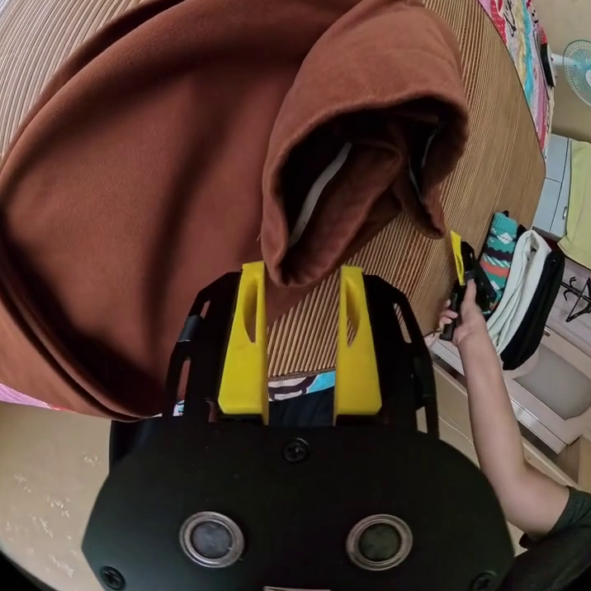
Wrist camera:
| point (124, 129) depth (centimeters) | 10.2 |
| nearer item, point (385, 222) vs point (404, 231) | point (385, 222) |
| sensor-to-point (500, 161) distance (centimeters) | 35.7 |
| point (319, 346) depth beyond point (213, 96) (centimeters) | 21.5 |
| point (213, 96) to point (435, 211) dist (centimeters) | 24.3 |
| depth reading for point (435, 211) (centimeters) | 21.9 |
| estimated 3D distance, point (385, 222) to point (124, 129) (centimeters) | 27.8 |
